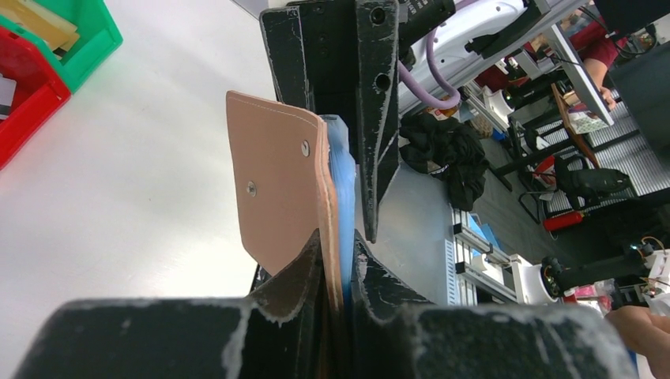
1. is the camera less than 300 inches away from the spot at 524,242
yes
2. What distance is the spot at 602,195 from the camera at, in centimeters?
Approximately 365.1 centimeters.
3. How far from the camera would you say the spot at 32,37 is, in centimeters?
36.1 centimeters from the camera.
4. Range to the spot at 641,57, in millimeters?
The depth is 3595 millimeters.
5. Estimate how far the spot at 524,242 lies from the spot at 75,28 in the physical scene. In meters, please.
Somewhere around 3.892 meters.
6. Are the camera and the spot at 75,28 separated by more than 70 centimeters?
no
